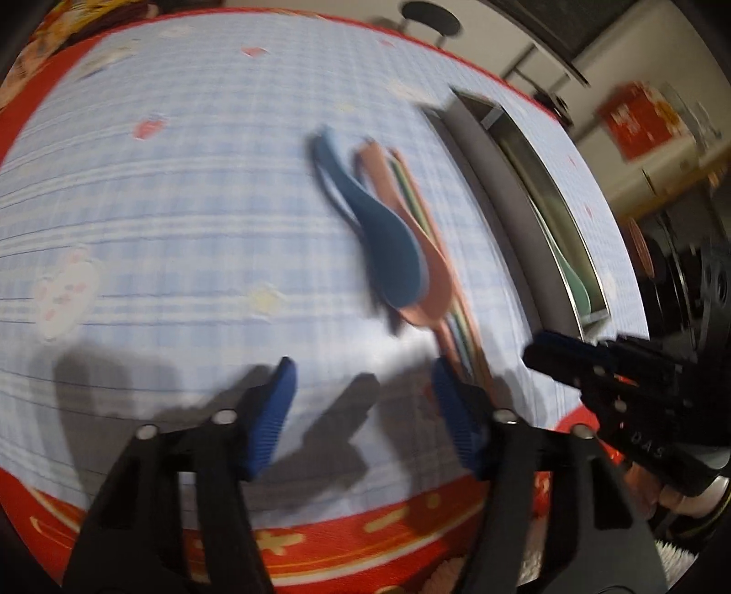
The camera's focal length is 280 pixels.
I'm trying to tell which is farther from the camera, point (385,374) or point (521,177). point (521,177)
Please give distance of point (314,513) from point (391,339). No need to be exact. 4in
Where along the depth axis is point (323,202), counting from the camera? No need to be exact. 7in
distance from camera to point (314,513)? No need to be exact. 5in
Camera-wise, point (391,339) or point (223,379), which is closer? point (223,379)
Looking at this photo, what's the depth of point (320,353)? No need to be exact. 6in
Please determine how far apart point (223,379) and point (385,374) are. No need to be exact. 3in
